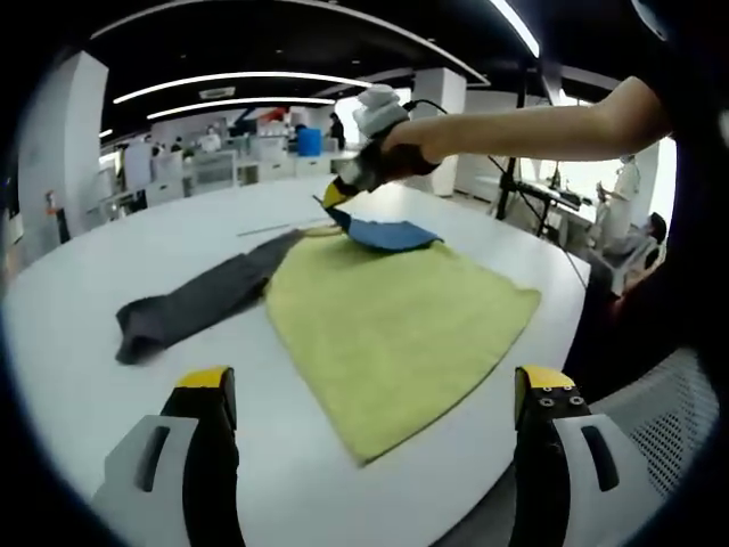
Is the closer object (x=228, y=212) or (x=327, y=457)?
(x=327, y=457)

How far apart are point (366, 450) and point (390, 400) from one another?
0.173 feet

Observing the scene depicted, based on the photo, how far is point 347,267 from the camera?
377 millimetres

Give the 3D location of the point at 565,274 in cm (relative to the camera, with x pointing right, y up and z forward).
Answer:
(44.1, -1.2, 43.0)

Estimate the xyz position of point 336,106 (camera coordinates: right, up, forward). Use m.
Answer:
(-1.104, 4.757, 5.898)

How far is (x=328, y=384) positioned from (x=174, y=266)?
0.377 m

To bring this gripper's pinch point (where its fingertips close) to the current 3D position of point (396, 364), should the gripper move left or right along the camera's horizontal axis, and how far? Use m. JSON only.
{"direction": "right", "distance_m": 0.025}

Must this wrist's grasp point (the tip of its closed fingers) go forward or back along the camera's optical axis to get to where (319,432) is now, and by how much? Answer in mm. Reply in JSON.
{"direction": "forward", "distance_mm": 32}

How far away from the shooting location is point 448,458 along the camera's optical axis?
140 mm

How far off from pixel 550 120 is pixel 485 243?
1.228 ft

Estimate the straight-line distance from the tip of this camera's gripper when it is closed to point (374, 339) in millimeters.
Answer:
132

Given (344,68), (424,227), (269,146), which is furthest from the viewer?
(344,68)

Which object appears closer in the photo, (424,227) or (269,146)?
(424,227)

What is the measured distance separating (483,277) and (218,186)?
2220 mm

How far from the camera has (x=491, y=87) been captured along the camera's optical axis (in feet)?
11.861

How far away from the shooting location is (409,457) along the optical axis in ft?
0.466

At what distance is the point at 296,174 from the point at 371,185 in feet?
7.370

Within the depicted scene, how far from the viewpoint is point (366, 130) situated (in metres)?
0.275

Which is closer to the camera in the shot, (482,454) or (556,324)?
(482,454)

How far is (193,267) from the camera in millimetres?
343

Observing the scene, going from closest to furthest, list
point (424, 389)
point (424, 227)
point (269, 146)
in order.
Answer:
point (424, 389) < point (424, 227) < point (269, 146)

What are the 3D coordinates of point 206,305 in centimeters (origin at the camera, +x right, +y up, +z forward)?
(-22.3, -4.9, 26.3)

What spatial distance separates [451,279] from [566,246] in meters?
1.958

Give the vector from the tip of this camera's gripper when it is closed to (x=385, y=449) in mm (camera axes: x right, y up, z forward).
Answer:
(11, -88, 24)

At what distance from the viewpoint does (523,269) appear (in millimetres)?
430

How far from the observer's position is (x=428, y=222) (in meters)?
0.613

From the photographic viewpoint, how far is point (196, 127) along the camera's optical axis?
4084 mm
